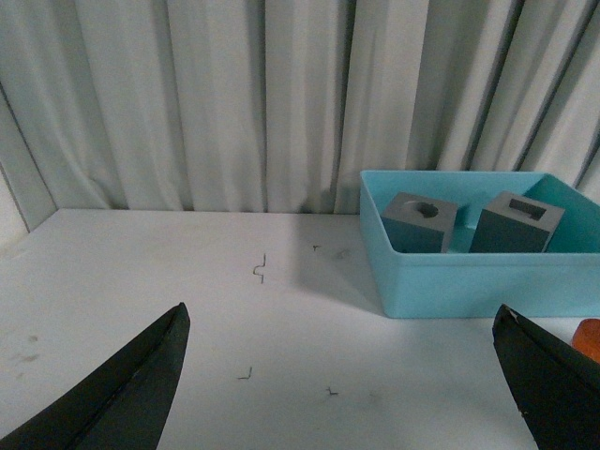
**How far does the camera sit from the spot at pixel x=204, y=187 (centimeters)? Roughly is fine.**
Around 64cm.

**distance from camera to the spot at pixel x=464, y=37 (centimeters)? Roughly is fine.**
Around 53cm.

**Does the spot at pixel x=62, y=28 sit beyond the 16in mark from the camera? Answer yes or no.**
Yes.

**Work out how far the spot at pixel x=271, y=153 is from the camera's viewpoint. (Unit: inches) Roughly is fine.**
Around 24in.

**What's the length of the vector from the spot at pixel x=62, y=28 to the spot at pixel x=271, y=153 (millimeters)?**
Around 333mm.

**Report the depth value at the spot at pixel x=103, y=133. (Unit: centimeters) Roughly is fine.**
Around 59cm.

